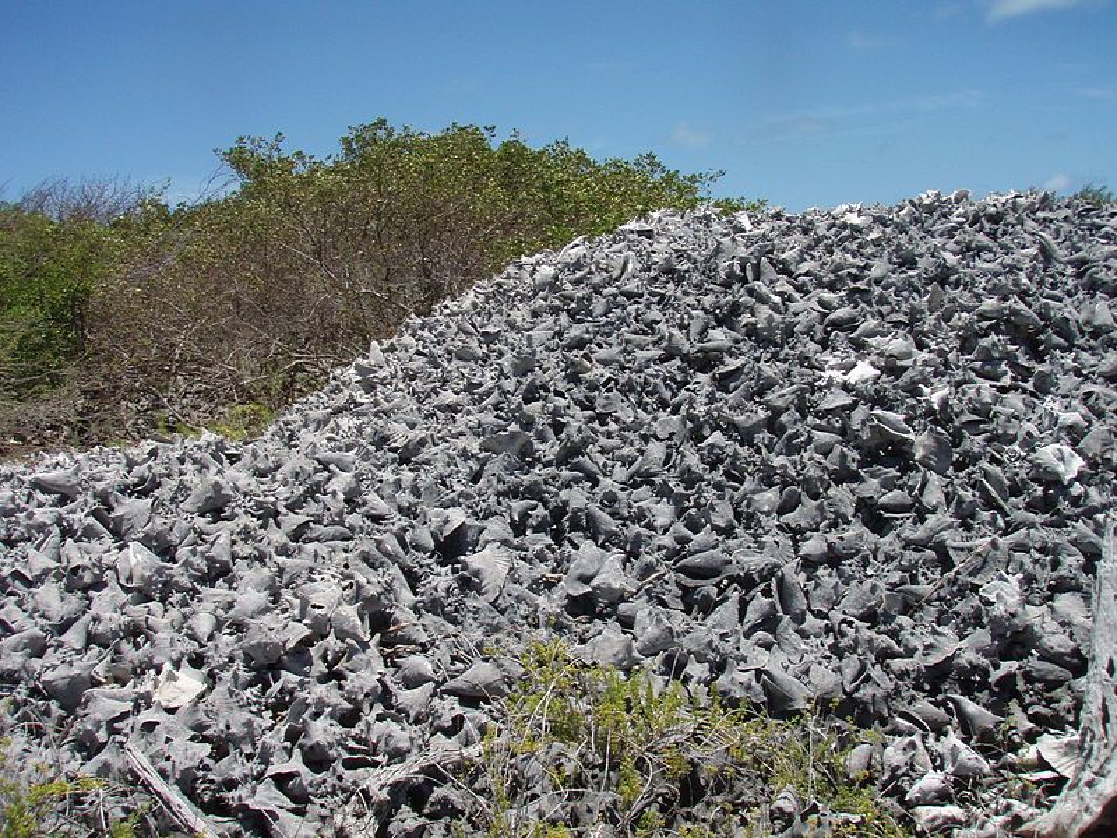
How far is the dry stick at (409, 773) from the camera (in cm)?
237.7
